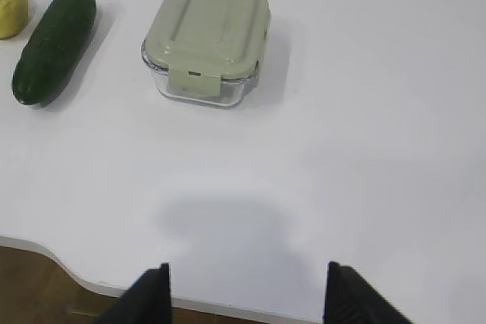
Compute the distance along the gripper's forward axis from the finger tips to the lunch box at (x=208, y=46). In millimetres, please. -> Approx. 327 mm.
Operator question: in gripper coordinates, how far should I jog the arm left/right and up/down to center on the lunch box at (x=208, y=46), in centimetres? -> 2.8 cm left, then 3.0 cm up.
